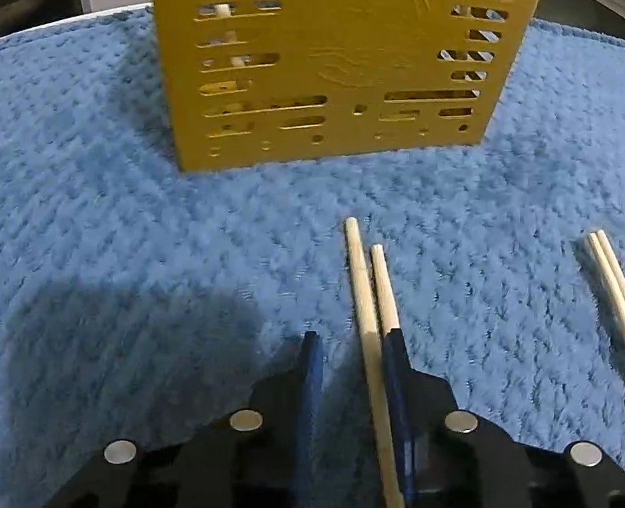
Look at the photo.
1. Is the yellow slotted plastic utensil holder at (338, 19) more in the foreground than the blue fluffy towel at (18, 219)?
yes
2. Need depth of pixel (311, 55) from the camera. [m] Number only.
0.139
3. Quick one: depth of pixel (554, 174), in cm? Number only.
19.1
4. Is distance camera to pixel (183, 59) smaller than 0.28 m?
yes
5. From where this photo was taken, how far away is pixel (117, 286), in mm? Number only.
141
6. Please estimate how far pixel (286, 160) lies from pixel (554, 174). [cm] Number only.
14.1
